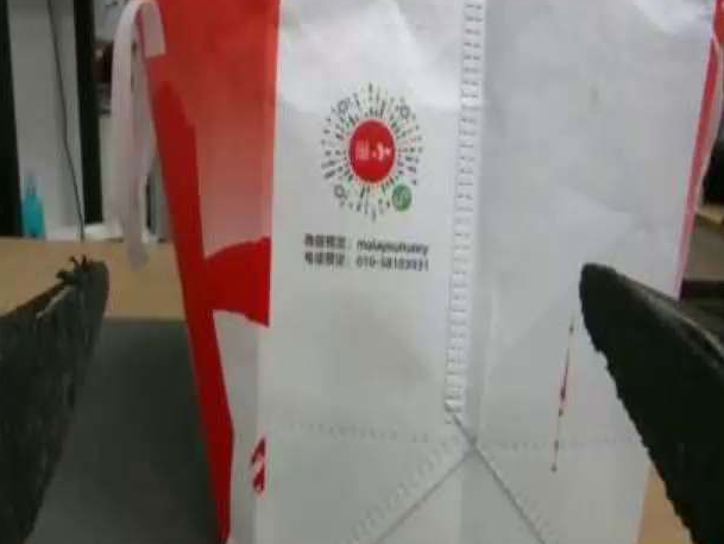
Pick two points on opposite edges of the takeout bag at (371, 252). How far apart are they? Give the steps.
True size ≈ 25.3 cm
Opposite edges: (177, 249), (684, 259)
Apparent size = √((684 - 177)² + (259 - 249)²) = 507 px
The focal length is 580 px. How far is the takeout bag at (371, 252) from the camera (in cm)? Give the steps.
Depth = focal length × true size / apparent size = 580 × 25.3 / 507 = 28.9 cm
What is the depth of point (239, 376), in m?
0.285
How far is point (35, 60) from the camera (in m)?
1.196
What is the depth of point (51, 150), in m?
1.308
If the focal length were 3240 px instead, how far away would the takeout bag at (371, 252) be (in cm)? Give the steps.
Depth = focal length × true size / apparent size = 3240 × 25.3 / 507 = 161.7 cm
